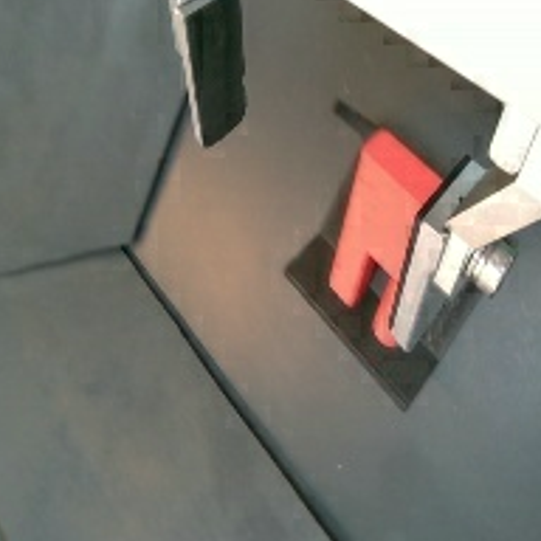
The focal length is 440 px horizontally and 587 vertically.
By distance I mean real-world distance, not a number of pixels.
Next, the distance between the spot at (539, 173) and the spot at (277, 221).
Approximately 0.303 m.
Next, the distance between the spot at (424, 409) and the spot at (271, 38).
Approximately 0.261 m.
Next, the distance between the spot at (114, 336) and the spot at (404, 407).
Approximately 0.287 m.
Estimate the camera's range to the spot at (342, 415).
Approximately 0.361 m.
